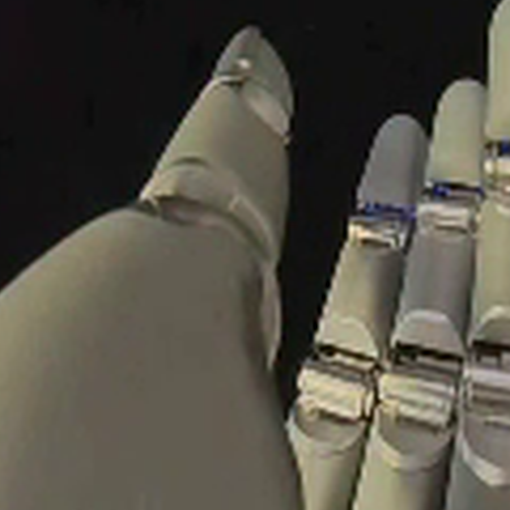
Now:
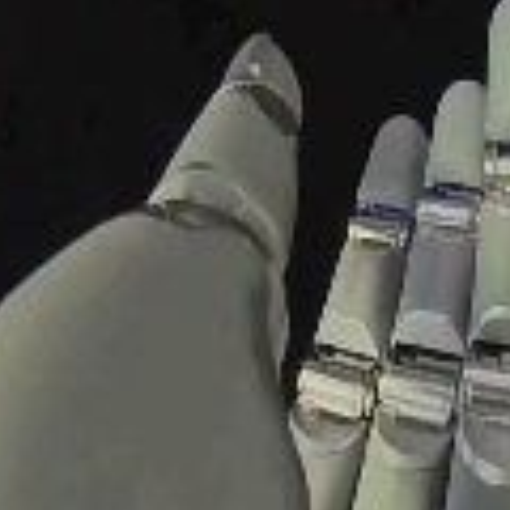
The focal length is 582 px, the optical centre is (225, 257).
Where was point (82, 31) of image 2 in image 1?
[90, 63]
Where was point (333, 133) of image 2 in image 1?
[328, 193]
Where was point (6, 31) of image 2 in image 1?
[15, 53]
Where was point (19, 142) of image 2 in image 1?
[21, 165]
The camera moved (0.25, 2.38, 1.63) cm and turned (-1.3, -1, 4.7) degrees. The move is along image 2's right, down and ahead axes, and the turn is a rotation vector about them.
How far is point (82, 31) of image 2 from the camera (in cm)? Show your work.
Same point in image 1: (90, 63)
Lens distortion: too large to triangulate
Depth ≈ 63.5 cm
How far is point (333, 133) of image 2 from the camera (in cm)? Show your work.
Same point in image 1: (328, 193)
Lens distortion: too large to triangulate
Depth ≈ 58.1 cm
